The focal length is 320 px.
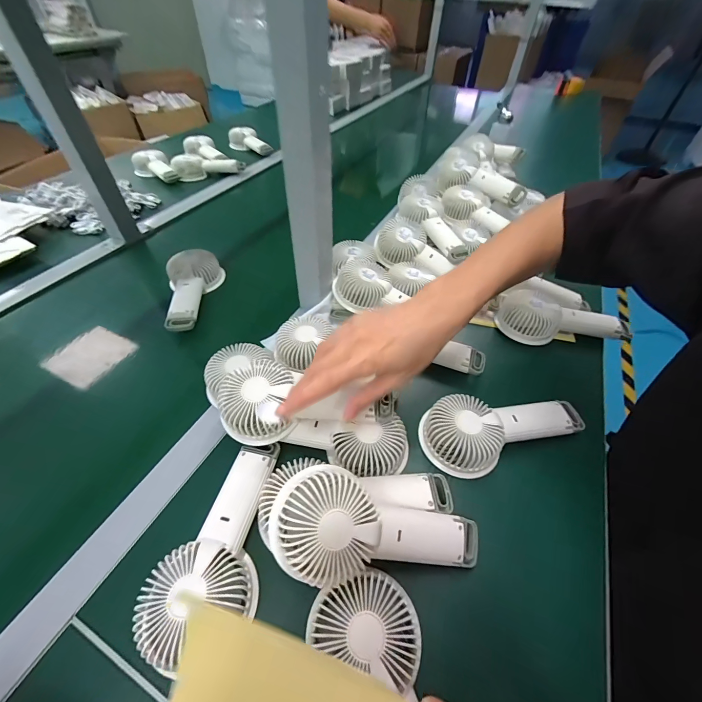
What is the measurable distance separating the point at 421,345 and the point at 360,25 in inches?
74.46

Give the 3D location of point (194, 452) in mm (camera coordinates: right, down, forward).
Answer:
(-181, 118, 376)

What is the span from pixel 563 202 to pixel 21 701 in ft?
2.04

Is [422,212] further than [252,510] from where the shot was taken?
Yes

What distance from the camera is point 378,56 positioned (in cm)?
130.3

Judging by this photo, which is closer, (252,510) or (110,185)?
(252,510)

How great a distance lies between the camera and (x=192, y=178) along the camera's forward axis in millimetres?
832

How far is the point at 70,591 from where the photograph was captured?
0.29 meters

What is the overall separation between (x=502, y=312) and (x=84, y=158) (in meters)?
0.72

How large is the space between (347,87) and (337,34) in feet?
2.24

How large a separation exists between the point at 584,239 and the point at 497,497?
0.970 ft

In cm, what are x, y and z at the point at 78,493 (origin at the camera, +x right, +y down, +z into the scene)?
(-59.7, 31.2, 70.9)

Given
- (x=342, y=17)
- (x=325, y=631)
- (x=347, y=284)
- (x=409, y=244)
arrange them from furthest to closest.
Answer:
(x=342, y=17) > (x=409, y=244) > (x=347, y=284) > (x=325, y=631)

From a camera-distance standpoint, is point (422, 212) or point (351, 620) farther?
point (422, 212)

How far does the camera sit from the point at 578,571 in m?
0.31

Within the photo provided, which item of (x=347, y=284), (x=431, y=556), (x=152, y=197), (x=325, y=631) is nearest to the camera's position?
(x=325, y=631)

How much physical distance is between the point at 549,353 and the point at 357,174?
165.4cm

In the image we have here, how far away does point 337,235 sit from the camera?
2035 millimetres

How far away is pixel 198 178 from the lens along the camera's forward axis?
82.7cm

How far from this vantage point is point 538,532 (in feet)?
1.10

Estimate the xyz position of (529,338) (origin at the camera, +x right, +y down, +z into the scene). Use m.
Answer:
(0.261, -0.018, 0.475)

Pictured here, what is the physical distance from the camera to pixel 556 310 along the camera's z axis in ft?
1.53

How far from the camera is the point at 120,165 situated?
955 mm
